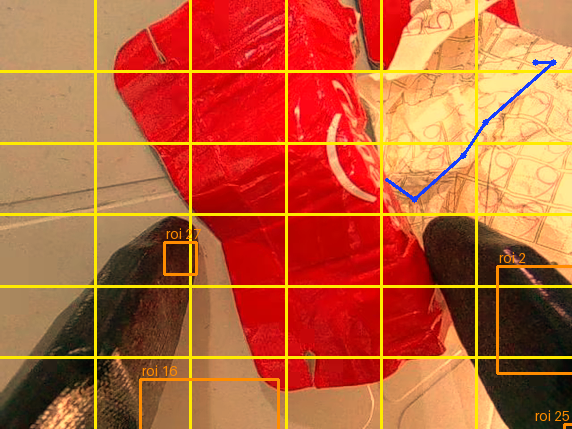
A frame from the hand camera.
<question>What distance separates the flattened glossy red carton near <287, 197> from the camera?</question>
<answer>3.6 in.</answer>
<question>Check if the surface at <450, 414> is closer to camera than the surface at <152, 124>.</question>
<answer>No.</answer>
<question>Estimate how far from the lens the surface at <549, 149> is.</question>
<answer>4.4 in.</answer>
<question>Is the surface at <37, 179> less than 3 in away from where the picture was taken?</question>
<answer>No.</answer>
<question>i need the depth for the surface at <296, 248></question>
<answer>3.7 in.</answer>
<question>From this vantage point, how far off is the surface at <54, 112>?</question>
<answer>3.8 in.</answer>
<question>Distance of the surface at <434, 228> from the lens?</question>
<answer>4.0 in.</answer>
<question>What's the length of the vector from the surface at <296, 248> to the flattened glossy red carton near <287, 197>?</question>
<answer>0.5 in.</answer>
